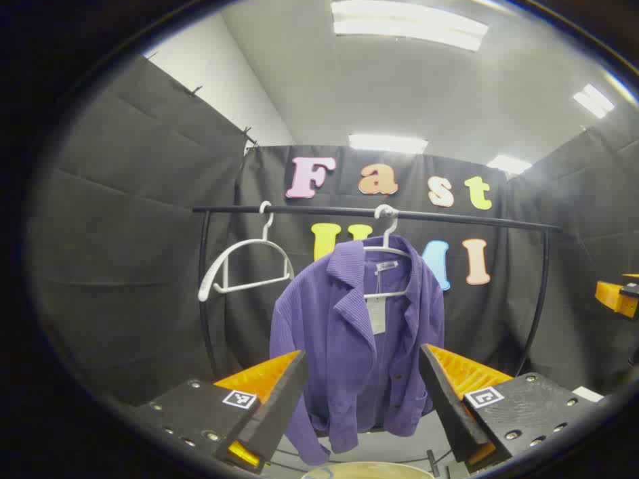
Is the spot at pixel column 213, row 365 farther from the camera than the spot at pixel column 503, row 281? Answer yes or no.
No.
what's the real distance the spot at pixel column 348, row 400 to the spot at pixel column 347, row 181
Approximately 1.288 m.
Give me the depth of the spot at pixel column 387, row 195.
Approximately 1.258 m.
